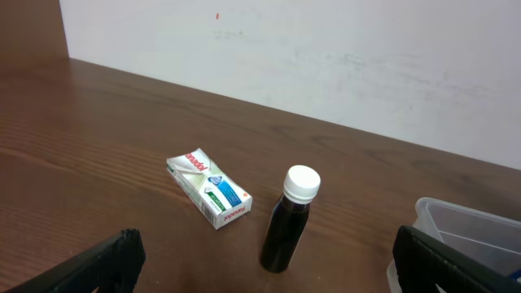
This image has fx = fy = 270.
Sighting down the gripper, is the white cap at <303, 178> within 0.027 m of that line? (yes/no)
No.
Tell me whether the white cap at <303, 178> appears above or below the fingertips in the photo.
Above.
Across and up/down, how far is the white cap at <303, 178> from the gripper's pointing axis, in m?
Right by 0.035 m / down by 0.049 m.
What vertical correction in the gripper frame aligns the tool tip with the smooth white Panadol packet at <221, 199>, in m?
Down by 0.110 m.
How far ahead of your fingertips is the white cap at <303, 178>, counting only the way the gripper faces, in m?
0.118 m.
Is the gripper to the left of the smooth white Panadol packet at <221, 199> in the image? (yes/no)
No.
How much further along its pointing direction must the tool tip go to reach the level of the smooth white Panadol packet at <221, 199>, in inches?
6.6 in.
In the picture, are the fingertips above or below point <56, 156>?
Below.
